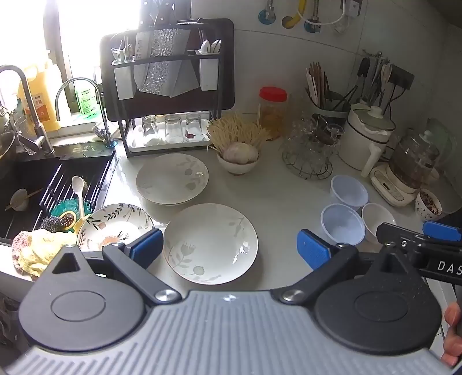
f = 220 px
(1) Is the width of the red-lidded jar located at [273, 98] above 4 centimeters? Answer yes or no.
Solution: Yes
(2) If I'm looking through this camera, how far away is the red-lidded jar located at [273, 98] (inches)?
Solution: 25.7
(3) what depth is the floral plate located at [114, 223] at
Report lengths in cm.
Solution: 44.6
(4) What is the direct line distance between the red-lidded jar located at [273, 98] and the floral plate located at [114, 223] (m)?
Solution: 0.585
